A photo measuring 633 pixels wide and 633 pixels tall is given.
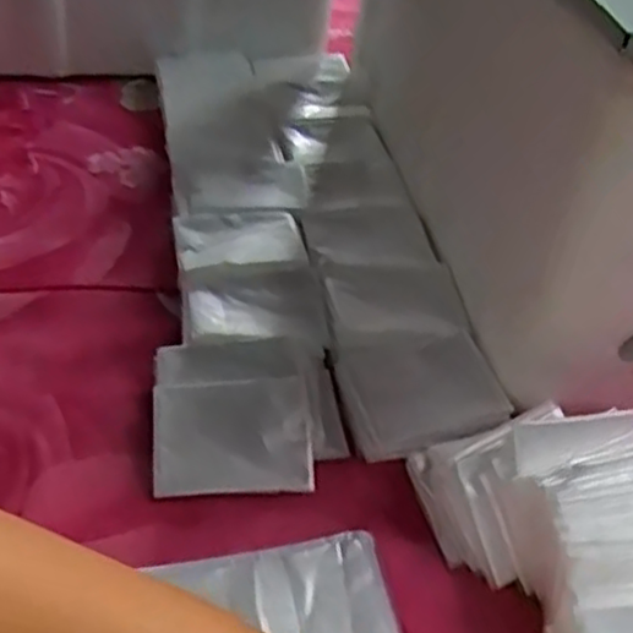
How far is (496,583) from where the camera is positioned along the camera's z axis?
42.7 centimetres

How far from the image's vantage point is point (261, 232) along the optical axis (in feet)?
1.898

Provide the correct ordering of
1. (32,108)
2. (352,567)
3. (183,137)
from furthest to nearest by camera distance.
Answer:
(32,108)
(183,137)
(352,567)

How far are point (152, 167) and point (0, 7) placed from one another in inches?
11.34

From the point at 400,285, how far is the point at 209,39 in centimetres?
36.2

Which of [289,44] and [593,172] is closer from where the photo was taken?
[593,172]

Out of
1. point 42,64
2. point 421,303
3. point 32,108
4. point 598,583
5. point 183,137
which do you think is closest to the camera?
point 598,583

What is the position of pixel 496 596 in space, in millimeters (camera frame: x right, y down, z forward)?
(90, 140, 429)

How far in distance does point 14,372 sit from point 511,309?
0.290 meters

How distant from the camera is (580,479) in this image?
41.6 cm

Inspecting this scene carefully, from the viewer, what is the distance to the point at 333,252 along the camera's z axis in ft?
1.891

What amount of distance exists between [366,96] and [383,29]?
5.8 centimetres

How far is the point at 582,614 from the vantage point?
375mm

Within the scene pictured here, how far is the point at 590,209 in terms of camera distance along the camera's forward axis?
1.312ft

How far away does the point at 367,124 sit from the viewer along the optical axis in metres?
0.682

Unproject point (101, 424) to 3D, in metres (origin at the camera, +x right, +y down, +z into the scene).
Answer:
(-0.122, 0.061, 0.475)

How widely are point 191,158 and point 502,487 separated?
1.139 feet

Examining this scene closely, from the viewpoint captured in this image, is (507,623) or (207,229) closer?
(507,623)

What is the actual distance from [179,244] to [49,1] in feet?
1.168

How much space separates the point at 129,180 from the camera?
0.656m

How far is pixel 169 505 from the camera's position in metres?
0.440

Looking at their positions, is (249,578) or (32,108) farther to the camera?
(32,108)

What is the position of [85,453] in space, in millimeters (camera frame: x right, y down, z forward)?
(-128, 76, 464)
